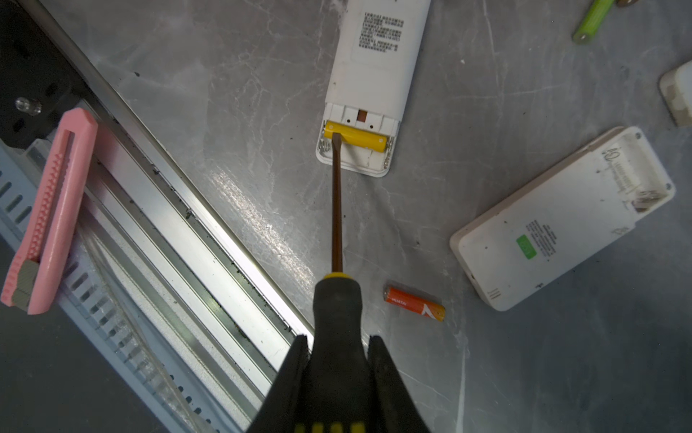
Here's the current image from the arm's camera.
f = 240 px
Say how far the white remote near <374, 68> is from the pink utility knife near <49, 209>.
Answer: It's about 0.25 metres.
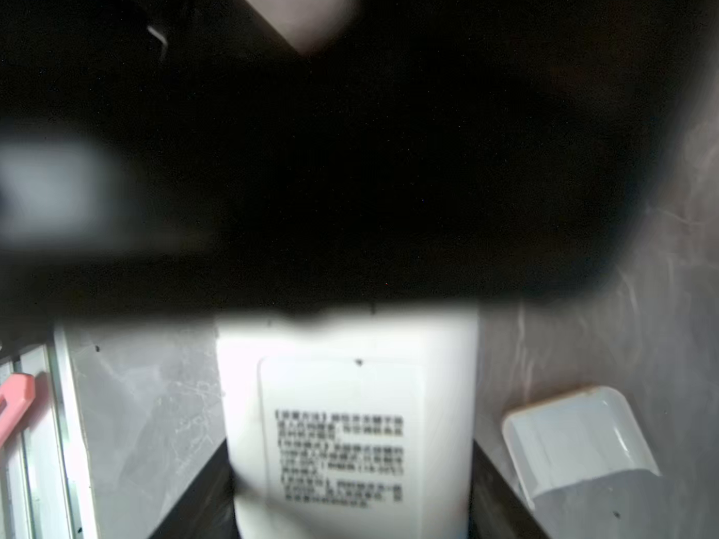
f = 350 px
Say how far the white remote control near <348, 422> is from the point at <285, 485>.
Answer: It's about 0.02 metres.
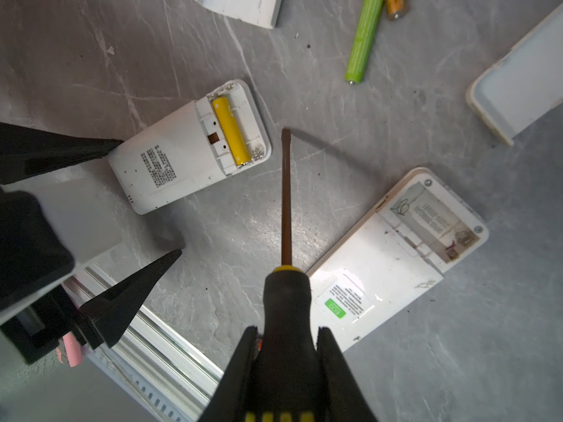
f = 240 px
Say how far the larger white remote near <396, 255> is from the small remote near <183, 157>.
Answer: It's about 0.16 metres.
